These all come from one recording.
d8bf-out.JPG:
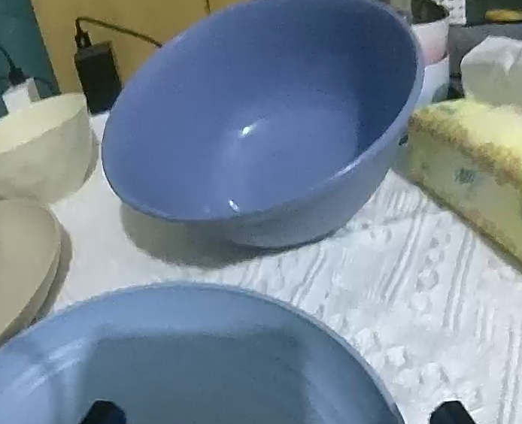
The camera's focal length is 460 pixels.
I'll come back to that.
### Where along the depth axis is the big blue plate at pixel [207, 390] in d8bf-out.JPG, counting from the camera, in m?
roughly 0.169 m

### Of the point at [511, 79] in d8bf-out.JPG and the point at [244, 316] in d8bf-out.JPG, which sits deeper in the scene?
the point at [511, 79] in d8bf-out.JPG

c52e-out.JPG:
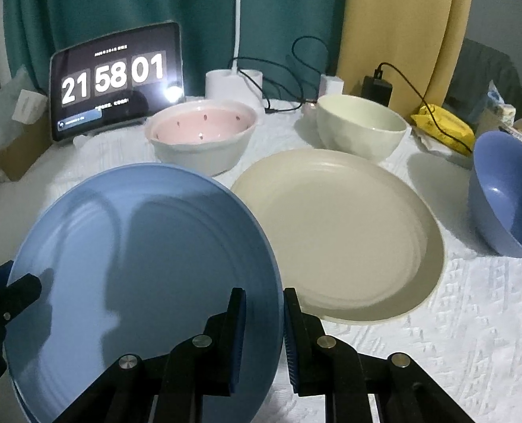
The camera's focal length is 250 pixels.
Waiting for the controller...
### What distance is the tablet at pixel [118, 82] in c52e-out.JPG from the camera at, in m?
roughly 0.305 m

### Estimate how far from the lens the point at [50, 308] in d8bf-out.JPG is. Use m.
roughly 0.238 m

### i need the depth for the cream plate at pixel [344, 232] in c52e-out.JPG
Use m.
roughly 0.205 m

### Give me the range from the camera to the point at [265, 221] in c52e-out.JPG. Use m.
roughly 0.211 m

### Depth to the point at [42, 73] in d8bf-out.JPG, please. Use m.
roughly 0.476 m

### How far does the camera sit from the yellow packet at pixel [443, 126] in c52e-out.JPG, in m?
roughly 0.311 m

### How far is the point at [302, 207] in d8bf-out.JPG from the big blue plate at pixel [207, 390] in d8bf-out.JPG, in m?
roughly 0.081 m

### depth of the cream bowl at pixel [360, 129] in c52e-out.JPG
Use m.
roughly 0.232 m

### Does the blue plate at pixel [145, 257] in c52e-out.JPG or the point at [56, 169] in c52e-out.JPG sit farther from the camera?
the point at [56, 169] in c52e-out.JPG

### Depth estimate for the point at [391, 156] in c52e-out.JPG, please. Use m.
roughly 0.314 m

